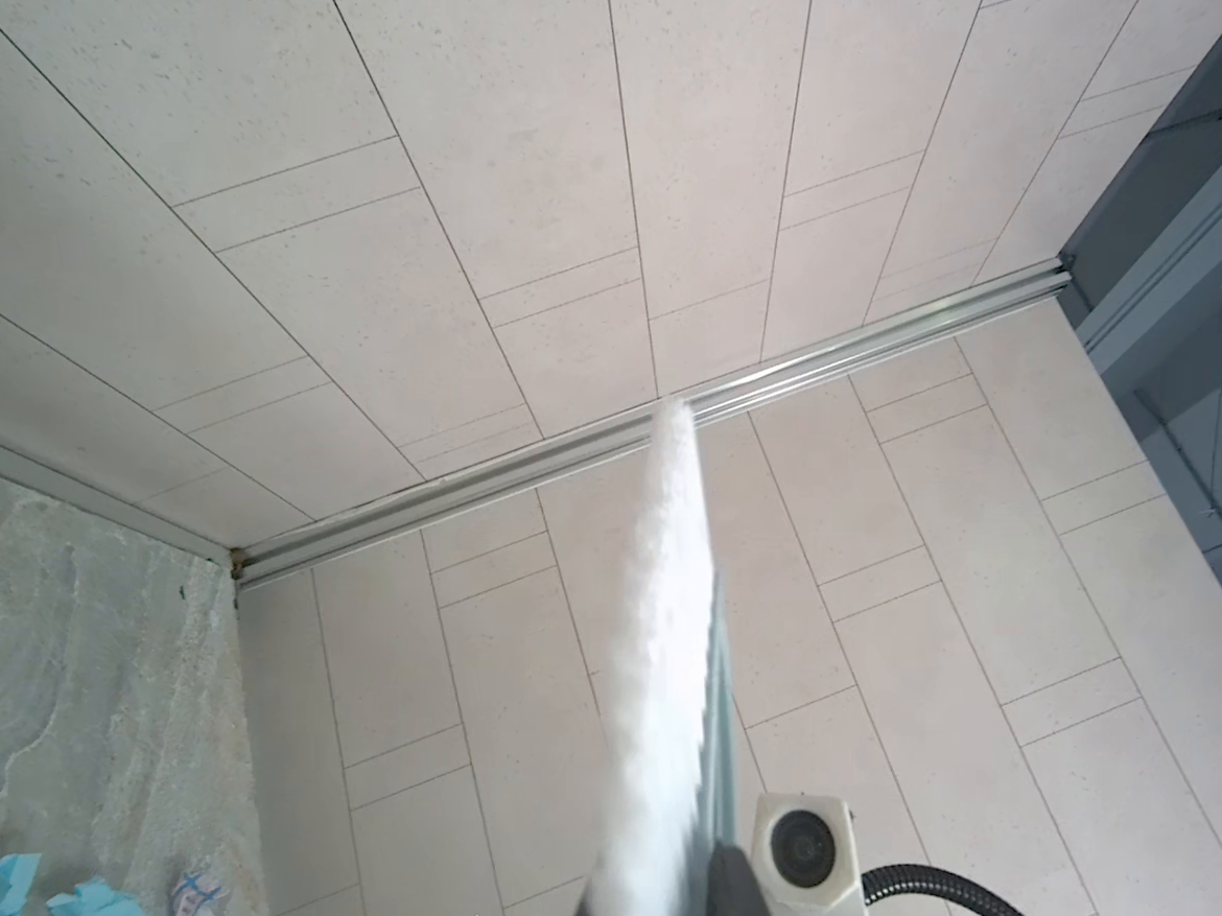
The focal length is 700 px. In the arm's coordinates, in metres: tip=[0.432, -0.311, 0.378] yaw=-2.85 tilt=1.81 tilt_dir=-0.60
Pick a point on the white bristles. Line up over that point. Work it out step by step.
White bristles: pixel (666, 612)
Spot straight below the gripper: (652, 871)
Error right in the image: about -0.029 m (measured in the arm's xy plane; from this camera angle, the point appears right of the landing spot)
Error up in the image: about -0.006 m (measured in the arm's xy plane; from this camera angle, the point appears above the landing spot)
Image right, in the arm's axes = (cos(yaw), sin(yaw)) = (cos(-2.85), sin(-2.85)) = (-0.958, -0.287)
Image up, in the arm's axes = (-sin(yaw), cos(yaw)) = (0.287, -0.958)
Move = error right * image right + error up * image up = -0.029 * (-0.958, -0.287) + (-0.006) * (0.287, -0.958) = (0.026, 0.014) m
Target = tip + move = (0.432, -0.311) + (0.026, 0.014) = (0.458, -0.297) m
Distance to move = sqrt(0.026^2 + 0.014^2) = 0.030 m
Already lined up (within 0.02 m)? 0.030 >= 0.02, so no
